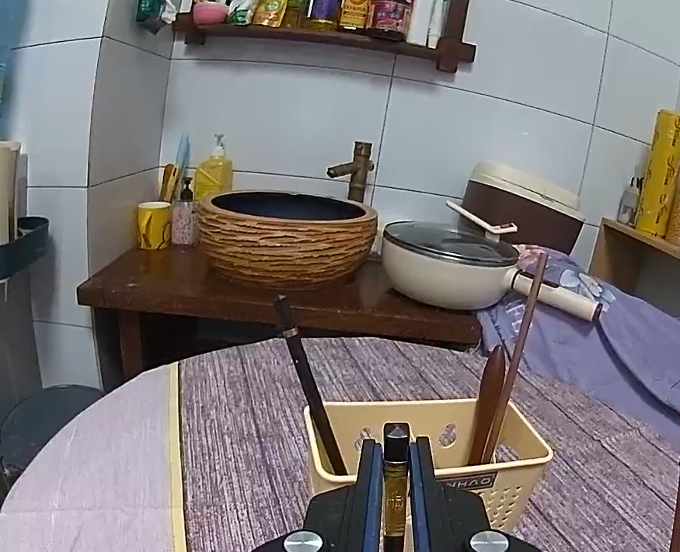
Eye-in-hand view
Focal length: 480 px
how far away is the brown chopstick located at (520, 344) from the camera in this shot
Give it in mm.
304 millimetres
Assess if point (189, 286) is at a larger distance from the camera than the black-handled utensil located at (310, 380). Return a boolean.
true
how far away is the purple striped tablecloth located at (259, 428) from the camera in this shot
Give it in mm.
487 millimetres
How far into the scene is the cream plastic utensil basket located at (499, 474), counting from the camera, in mm?
240 millimetres
camera distance: the round table located at (88, 505) less than the wooden handle located at (489, 395)? Return a boolean.
false
